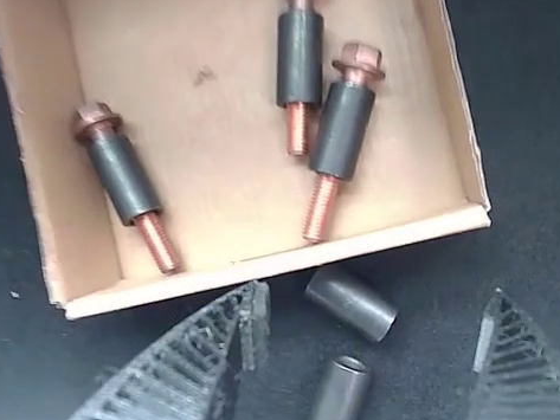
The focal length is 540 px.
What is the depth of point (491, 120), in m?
0.203
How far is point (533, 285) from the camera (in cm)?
20.0
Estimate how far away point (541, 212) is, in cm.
19.9
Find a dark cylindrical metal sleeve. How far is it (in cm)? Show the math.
Pixel: (342, 391)
Edge pixels: (316, 398), (358, 412)
Span in pixels = sqrt((358 - 316)^2 + (412 - 398)^2) = 44 px
Real span ≈ 1.7 cm
Distance from the camera = focal length * real span / span in pixels = 540 * 1.7 / 44 = 20.9 cm
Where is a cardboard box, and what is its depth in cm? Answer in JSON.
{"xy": [155, 28], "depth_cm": 23.2}
